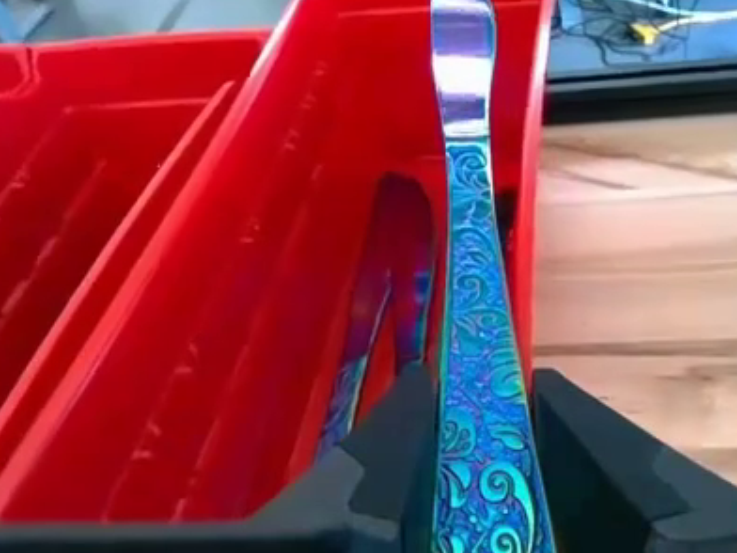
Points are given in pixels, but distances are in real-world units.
Determine the distance from the spot at pixel column 728, row 29 to the spot at pixel column 205, row 89. Answer: The distance is about 239.9 cm.
Determine the distance from the spot at pixel column 188, row 271 to the spot at pixel column 717, row 110. Answer: The distance is about 27.5 cm.
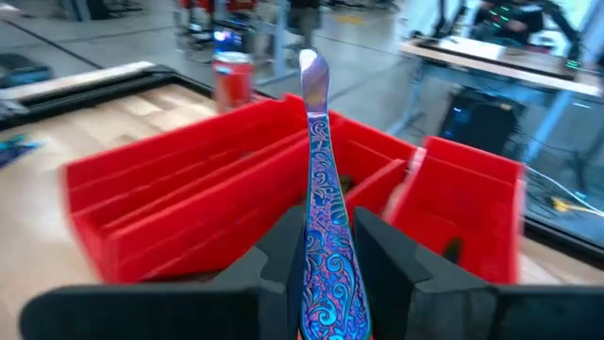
Determine the distance from the spot at pixel column 568, row 84 to the spot at pixel column 236, row 73. Answer: The distance is about 221.7 cm.
Determine the distance from the spot at pixel column 388, row 152 to the spot at pixel column 360, row 69. Answer: The distance is about 400.1 cm.
